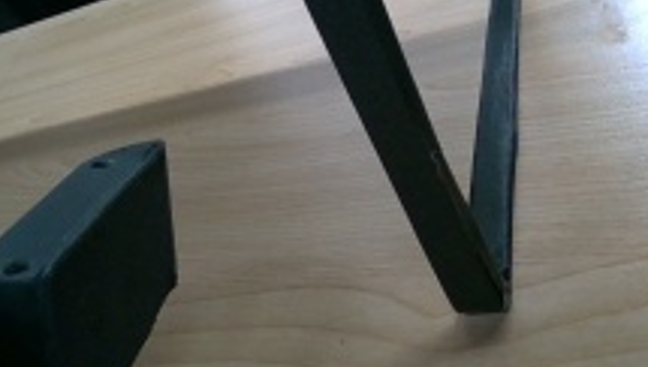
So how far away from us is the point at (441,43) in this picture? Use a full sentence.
The estimated depth of the point at (441,43) from the camera is 274 mm.
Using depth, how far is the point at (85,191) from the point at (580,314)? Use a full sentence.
Taking depth into account, the point at (85,191) and the point at (580,314) are 113 mm apart.
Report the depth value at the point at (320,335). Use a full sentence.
Along the camera's viewing axis, the point at (320,335) is 177 mm out.
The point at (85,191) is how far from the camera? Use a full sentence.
Relative to the camera, the point at (85,191) sits at a depth of 81 mm.
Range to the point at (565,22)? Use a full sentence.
The camera sees the point at (565,22) at a depth of 244 mm.
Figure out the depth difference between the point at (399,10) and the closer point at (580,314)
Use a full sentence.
The range offset of the point at (399,10) beyond the point at (580,314) is 169 mm.
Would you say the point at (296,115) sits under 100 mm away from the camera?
no
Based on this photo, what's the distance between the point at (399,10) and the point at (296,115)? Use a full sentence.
The vector from the point at (399,10) to the point at (296,115) has a length of 85 mm.
